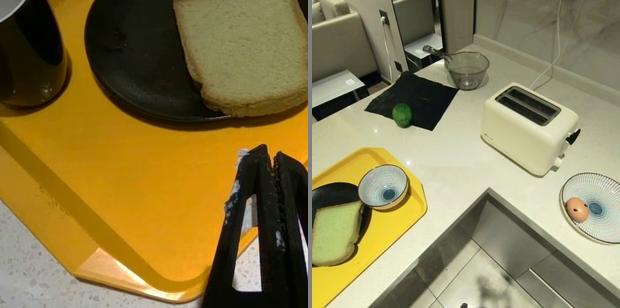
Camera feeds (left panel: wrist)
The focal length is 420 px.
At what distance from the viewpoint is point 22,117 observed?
1.231 feet

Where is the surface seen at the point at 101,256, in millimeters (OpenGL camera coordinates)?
(-32, -65, -277)

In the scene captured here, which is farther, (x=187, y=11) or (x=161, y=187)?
(x=187, y=11)

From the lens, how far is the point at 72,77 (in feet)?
1.27

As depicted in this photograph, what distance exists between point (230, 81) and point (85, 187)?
13.5 centimetres

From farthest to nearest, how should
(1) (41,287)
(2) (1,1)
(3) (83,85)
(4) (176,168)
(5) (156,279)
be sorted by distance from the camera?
(3) (83,85)
(2) (1,1)
(4) (176,168)
(1) (41,287)
(5) (156,279)

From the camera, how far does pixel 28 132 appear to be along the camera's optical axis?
36.7 centimetres

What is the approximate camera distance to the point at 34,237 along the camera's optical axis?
1.060 feet

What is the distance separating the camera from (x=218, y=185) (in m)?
0.31

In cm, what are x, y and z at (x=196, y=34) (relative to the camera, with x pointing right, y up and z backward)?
(3.6, 9.9, -35.6)

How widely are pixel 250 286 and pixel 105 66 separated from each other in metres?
0.21

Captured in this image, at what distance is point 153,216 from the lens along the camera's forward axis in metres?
0.31

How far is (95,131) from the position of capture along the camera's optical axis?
356 millimetres

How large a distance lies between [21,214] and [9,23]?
12.4 centimetres

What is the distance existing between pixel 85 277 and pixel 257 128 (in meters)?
0.17

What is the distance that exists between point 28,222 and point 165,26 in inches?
8.07

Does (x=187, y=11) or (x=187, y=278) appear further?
(x=187, y=11)

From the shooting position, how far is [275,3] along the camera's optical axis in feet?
1.17

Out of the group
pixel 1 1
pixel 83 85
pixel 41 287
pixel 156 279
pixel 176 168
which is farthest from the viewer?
pixel 83 85

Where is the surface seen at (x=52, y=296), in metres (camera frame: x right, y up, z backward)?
(-0.067, -0.096, -0.299)

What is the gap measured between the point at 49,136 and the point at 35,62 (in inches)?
2.37

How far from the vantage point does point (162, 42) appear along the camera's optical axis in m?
0.38

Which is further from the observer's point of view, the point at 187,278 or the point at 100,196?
the point at 100,196
